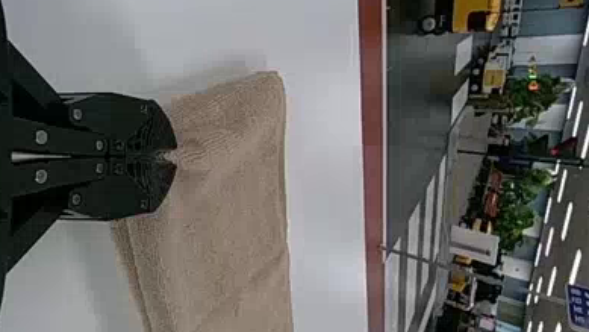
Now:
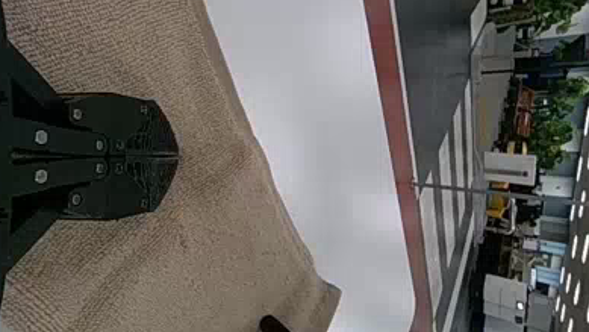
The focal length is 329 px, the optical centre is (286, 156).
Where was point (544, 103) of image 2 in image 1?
[511, 187]
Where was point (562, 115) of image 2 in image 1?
[526, 201]
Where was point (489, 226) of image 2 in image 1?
[449, 300]
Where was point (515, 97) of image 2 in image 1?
[486, 177]
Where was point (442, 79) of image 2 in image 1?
[421, 152]
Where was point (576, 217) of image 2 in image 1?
[532, 302]
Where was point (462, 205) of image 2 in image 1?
[425, 276]
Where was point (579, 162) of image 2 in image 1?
[538, 249]
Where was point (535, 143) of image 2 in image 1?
[499, 223]
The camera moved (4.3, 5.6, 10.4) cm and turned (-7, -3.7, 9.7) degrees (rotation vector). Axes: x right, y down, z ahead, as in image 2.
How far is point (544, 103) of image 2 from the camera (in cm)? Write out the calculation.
Same point in image 1: (511, 187)
Lens distortion: small
With the camera's turn undone = (511, 187) rotated by (7, 3.7, -9.7) degrees = (543, 105)
Disparity in y = 105 − 103 = 2 px, too small to triangulate
Estimated depth ≈ 1002.9 cm
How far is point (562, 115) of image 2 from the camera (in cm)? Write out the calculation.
Same point in image 1: (526, 201)
Lens distortion: small
With the camera's turn undone = (526, 201) rotated by (7, 3.7, -9.7) degrees = (561, 117)
Disparity in y = 117 − 115 = 2 px, too small to triangulate
Estimated depth ≈ 981.5 cm
